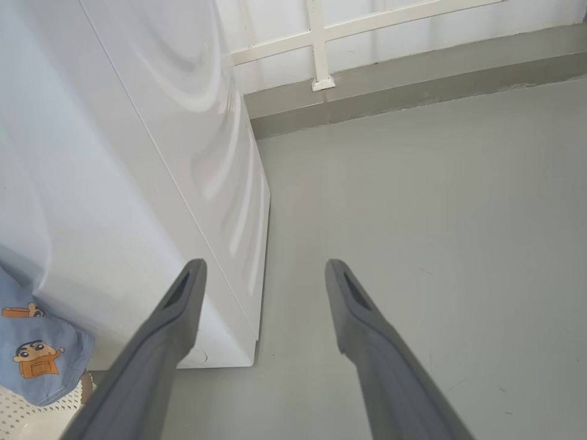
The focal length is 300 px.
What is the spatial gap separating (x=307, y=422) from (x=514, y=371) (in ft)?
0.82

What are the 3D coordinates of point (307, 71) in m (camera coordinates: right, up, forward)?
(0.044, 0.455, 0.917)

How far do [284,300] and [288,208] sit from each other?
0.23 metres

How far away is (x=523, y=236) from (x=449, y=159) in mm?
225

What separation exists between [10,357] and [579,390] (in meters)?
0.61

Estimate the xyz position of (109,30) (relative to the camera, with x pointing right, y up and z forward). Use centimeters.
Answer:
(-12.1, 12.6, 17.9)

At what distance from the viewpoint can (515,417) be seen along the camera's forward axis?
0.34 m

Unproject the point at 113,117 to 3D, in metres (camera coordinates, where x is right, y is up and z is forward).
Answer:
(-0.116, 0.067, 0.179)

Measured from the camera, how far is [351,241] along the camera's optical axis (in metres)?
0.56

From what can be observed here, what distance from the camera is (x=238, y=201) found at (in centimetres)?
42.2

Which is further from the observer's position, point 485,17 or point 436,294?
point 485,17

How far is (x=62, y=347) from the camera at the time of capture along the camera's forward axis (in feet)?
0.96

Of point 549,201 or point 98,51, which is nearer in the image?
point 98,51

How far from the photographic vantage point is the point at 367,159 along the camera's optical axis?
28.34 inches

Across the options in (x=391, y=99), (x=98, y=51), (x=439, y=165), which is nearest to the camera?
(x=98, y=51)

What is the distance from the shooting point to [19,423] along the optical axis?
405 mm

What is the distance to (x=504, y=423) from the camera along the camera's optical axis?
0.33 metres

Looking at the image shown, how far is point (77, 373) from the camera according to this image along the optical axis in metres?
0.30

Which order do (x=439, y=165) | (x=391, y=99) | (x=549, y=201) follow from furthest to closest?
(x=391, y=99) → (x=439, y=165) → (x=549, y=201)

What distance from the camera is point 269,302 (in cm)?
49.5

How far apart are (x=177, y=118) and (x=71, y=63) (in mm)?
117

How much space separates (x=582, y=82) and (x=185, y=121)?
975 millimetres

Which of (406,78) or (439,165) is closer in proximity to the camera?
(439,165)
